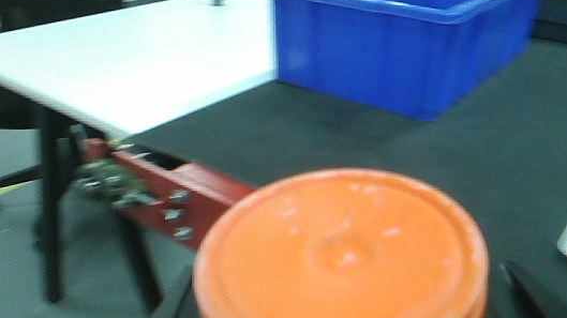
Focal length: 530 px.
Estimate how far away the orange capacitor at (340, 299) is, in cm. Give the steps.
Physical span ≈ 4.2 cm
Opposite edges: (197, 299), (487, 299)
Span in the image = 487 − 197 = 290 px
Depth = focal length × physical span / span in the image = 530 × 4.2 / 290 = 7.7 cm
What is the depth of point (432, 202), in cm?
8.9
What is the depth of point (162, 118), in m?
0.83
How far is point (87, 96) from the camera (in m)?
0.92
